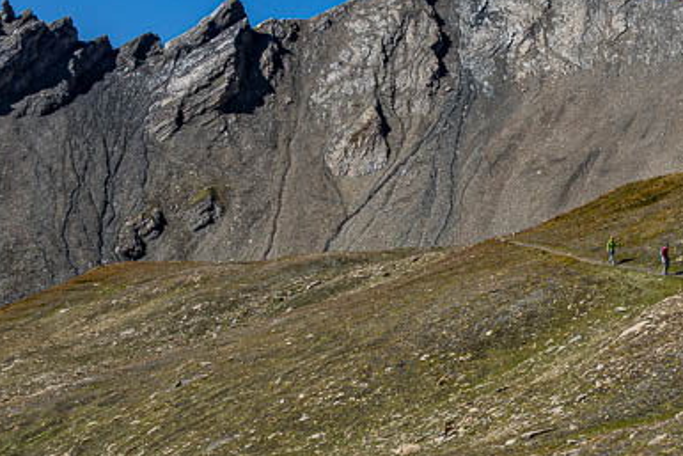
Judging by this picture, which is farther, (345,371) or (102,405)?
(102,405)

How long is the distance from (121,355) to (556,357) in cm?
4417

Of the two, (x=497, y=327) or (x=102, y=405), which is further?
(x=102, y=405)

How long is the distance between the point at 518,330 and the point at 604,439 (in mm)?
16105

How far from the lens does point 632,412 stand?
28465mm

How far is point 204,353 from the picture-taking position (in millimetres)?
60004

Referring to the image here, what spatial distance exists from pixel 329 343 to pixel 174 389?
10140mm

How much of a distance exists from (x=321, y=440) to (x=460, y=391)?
695cm

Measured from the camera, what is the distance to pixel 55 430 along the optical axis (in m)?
52.9

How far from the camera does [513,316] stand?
44226mm

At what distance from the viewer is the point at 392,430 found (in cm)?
3629

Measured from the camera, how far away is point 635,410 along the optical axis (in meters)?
28.5

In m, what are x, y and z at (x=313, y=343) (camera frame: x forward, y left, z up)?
(52.14, 1.62, -7.53)

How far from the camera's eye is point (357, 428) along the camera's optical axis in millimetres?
37956

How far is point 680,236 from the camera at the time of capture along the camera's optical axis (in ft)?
187

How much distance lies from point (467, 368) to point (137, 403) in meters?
22.9

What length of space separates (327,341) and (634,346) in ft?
74.1

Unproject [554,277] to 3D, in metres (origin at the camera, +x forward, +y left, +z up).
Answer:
(49.26, -13.59, -3.18)

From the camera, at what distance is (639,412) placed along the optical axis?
2832 centimetres

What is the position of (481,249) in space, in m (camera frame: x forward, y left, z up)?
(74.37, -13.34, -2.08)
